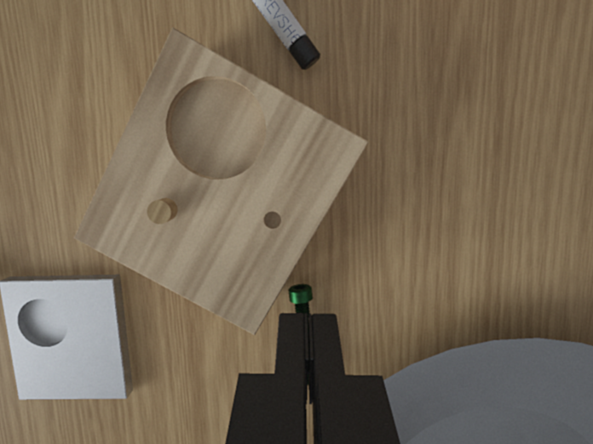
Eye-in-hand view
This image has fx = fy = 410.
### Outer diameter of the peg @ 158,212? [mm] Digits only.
9

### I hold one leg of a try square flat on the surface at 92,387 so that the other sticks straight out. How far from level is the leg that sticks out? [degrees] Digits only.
90

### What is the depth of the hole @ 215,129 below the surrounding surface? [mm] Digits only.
7

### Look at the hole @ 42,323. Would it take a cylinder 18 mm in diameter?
yes

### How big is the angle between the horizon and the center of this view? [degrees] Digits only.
80

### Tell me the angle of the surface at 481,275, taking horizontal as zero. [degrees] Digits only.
0

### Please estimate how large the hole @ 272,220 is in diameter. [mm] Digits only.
7

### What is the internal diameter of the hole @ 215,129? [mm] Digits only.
39

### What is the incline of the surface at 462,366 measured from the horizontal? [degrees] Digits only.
26

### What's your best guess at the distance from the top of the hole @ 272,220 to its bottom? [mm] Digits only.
4

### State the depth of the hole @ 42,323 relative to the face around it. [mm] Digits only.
5

